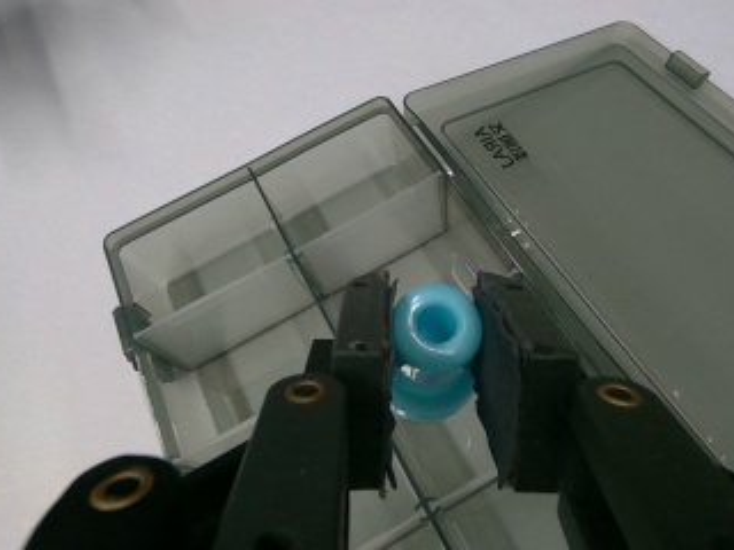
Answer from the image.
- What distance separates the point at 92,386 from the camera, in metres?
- About 0.220 m from the camera.
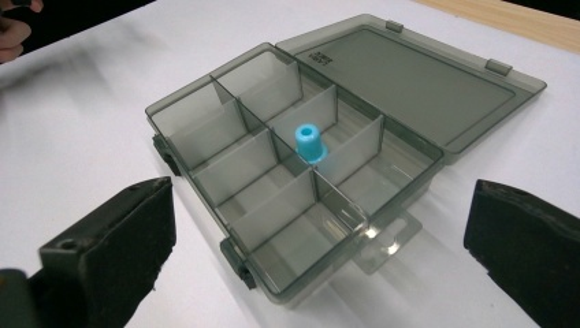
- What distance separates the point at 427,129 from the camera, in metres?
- About 0.238 m from the camera.
